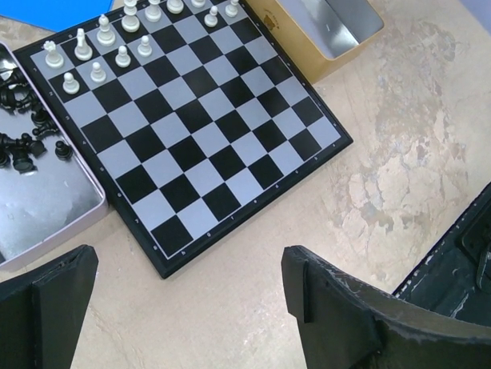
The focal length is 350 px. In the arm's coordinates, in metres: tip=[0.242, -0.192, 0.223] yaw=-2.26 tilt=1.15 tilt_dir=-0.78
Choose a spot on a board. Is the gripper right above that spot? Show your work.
Board: pixel (205, 127)
Spot straight below the gripper: (161, 283)
Gap right in the image ≈ 0.039 m
Gap up in the image ≈ 0.166 m
Image right, in the arm's axes = (cos(yaw), sin(yaw)) = (cos(-2.26), sin(-2.26)) = (-0.636, -0.772)
Image up, in the arm's axes = (-sin(yaw), cos(yaw)) = (0.772, -0.636)
Move = gap right × image right + gap up × image up = 0.039 × (-0.636, -0.772) + 0.166 × (0.772, -0.636) = (0.103, -0.136) m
Goal = tip + move = (0.242, -0.192) + (0.103, -0.136) = (0.345, -0.328) m
Length of the move = √(0.103² + (-0.136)²) = 0.171 m
Lined up (within 0.02 m)? 0.171 ≥ 0.02, so no
